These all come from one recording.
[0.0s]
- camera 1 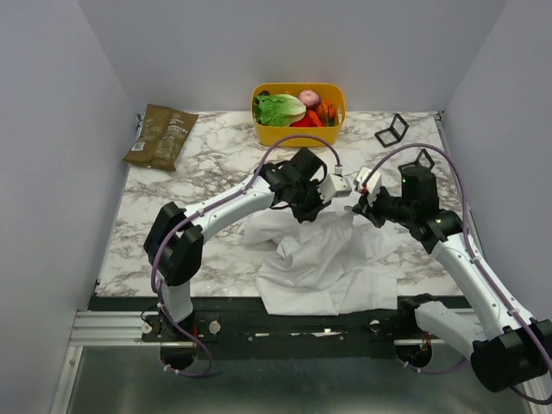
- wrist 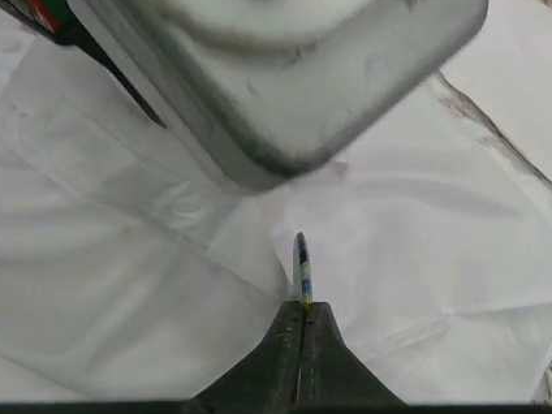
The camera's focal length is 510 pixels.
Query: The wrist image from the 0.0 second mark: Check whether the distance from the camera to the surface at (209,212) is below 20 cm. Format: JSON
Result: {"result": false}
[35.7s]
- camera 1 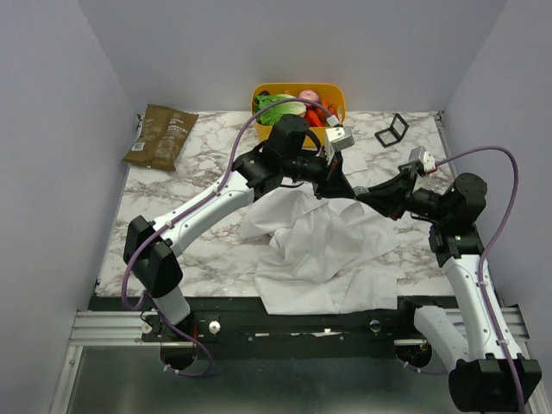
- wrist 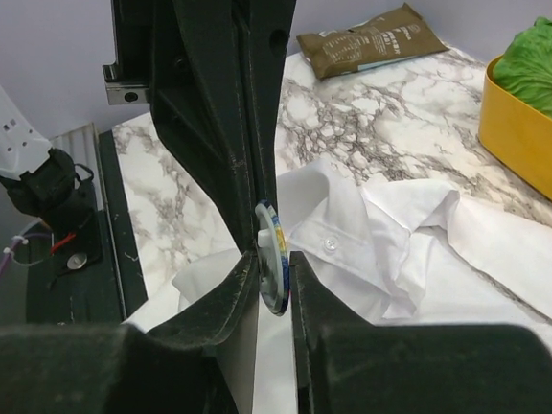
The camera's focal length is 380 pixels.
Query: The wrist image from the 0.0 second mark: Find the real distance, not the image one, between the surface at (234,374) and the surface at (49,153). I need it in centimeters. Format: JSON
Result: {"result_cm": 24.8}
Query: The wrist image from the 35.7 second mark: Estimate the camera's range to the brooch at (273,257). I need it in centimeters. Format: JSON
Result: {"result_cm": 13.5}
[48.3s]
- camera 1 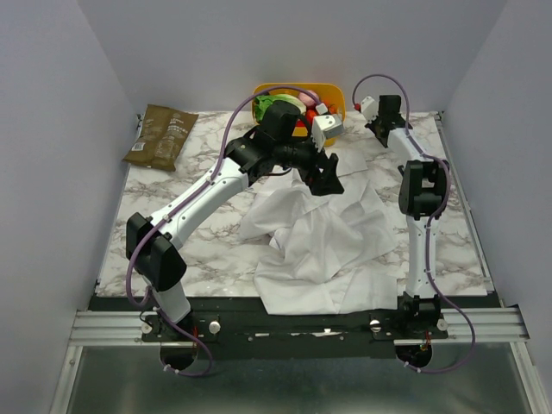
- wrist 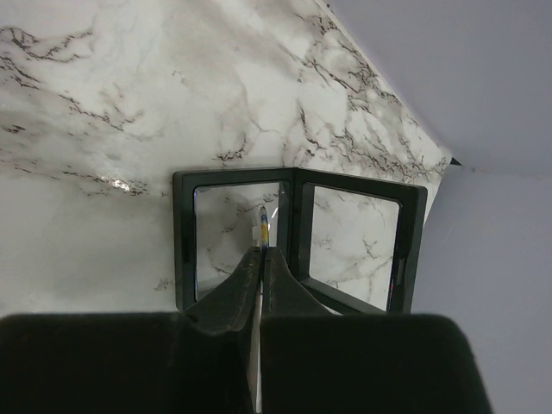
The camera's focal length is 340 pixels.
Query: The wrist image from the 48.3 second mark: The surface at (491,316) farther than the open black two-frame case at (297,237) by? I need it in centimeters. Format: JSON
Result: {"result_cm": 11.1}
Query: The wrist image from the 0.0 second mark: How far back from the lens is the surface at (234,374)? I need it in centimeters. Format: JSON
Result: {"result_cm": 9.1}
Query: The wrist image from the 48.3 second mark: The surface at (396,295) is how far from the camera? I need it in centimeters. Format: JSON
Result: {"result_cm": 14.1}
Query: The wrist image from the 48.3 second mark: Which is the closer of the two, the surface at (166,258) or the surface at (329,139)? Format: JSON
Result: {"result": "surface at (166,258)"}
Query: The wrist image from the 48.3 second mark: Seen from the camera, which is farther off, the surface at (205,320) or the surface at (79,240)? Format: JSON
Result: {"result": "surface at (79,240)"}
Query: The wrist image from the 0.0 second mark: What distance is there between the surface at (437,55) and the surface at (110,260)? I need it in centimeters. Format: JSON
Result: {"result_cm": 26.7}
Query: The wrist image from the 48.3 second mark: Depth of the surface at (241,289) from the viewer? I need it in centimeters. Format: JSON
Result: {"result_cm": 9.4}
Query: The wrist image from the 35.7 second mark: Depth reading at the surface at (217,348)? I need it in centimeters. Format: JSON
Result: {"result_cm": 6.1}
